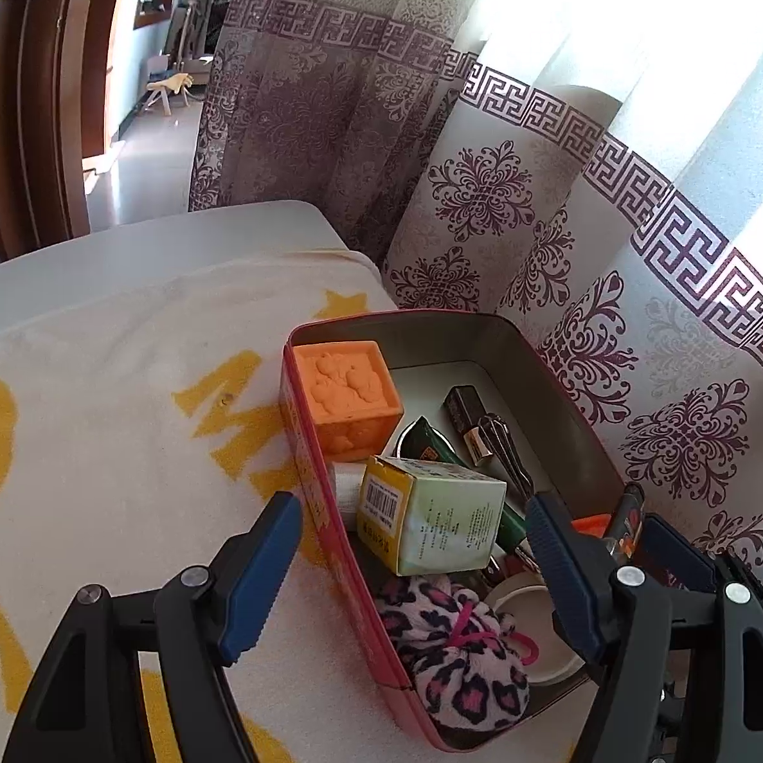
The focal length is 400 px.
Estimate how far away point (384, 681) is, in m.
0.152
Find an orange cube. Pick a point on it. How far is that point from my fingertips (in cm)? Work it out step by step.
Where the fingertips would meet: pixel (412, 496), depth ≈ 13.1 cm
Orange cube: pixel (355, 405), depth ≈ 21.1 cm
Ahead = object depth - fingertip depth = 21.1 - 13.1 = 8.0 cm
Right of the fingertips ≈ -3.1 cm
Down from the fingertips ≈ -2.8 cm
Total distance = √(ahead² + right² + down²) = √(8.0² + (-3.1)² + (-2.8)²) = 9.0 cm
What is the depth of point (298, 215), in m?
0.416
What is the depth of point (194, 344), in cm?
26.0
